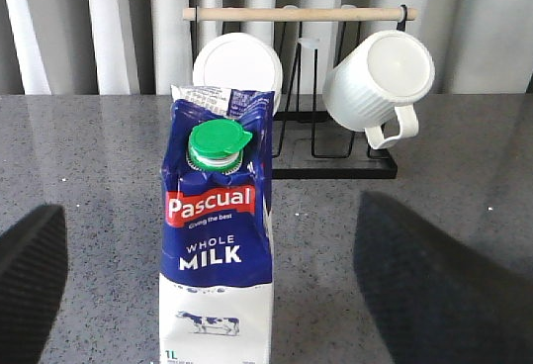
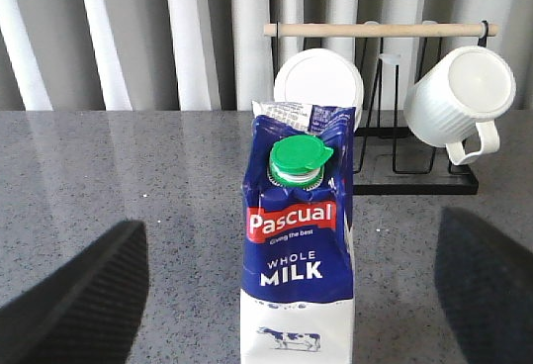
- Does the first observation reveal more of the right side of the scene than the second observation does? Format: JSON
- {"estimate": "yes"}
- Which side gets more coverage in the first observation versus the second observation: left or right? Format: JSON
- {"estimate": "right"}
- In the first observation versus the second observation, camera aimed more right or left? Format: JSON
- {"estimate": "right"}
